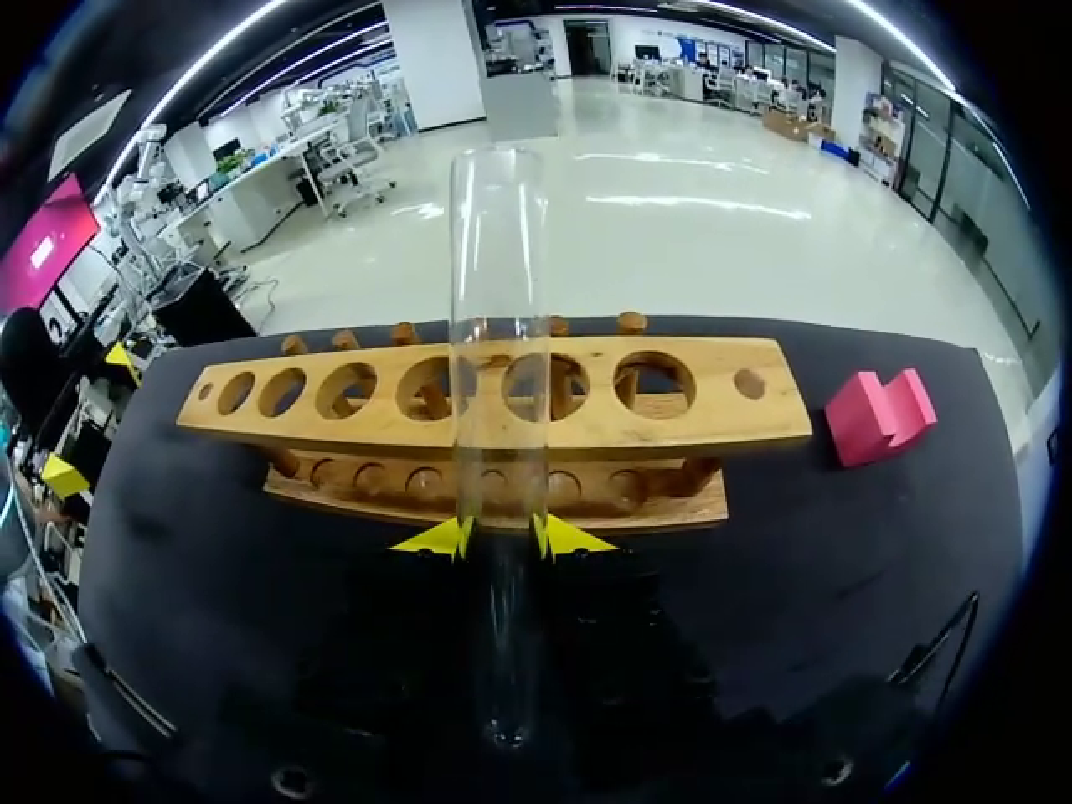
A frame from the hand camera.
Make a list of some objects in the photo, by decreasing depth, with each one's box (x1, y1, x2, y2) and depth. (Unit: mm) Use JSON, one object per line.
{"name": "white desk", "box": [159, 117, 337, 250], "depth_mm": 2332}
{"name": "white office chair", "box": [318, 95, 395, 218], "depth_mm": 2311}
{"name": "wooden test tube rack", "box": [178, 320, 811, 533], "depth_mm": 79}

